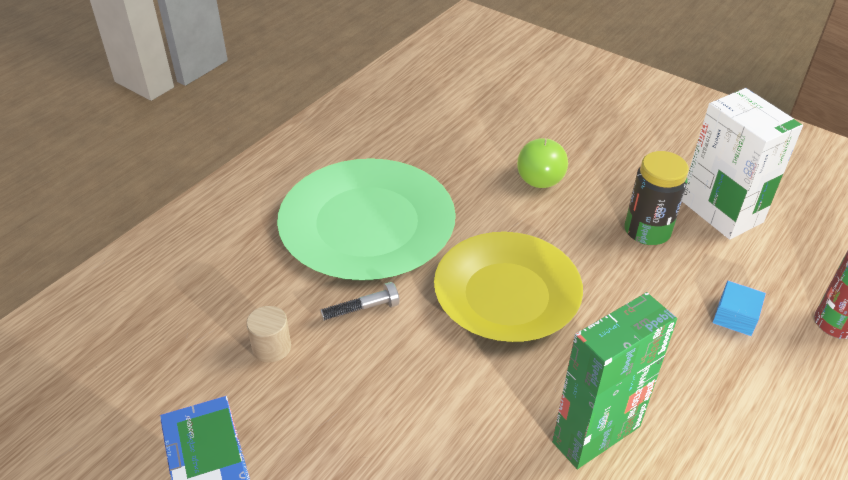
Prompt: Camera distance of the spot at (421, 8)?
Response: approx. 2.936 meters

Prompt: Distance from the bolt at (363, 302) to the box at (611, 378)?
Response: approx. 0.346 meters

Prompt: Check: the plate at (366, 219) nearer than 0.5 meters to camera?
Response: no

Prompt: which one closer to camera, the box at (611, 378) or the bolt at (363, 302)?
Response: the box

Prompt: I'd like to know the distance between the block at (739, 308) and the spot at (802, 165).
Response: approx. 0.362 meters

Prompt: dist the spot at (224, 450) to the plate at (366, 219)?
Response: approx. 0.516 meters

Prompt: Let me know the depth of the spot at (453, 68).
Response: approx. 1.408 meters

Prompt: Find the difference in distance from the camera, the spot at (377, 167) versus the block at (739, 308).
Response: approx. 0.215 meters

